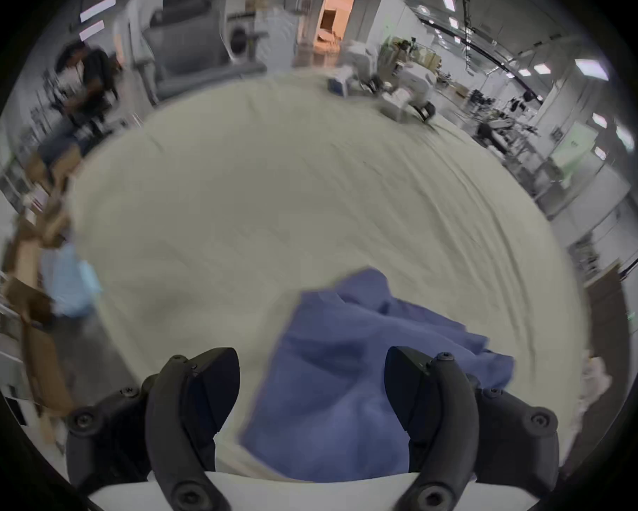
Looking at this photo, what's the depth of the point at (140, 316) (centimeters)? 14.0 cm
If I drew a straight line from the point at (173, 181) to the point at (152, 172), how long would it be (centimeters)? 6.3 cm
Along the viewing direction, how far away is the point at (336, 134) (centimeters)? 32.1 cm
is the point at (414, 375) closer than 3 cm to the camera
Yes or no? no
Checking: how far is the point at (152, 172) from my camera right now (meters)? 0.222 m
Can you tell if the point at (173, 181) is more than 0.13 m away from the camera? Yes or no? yes
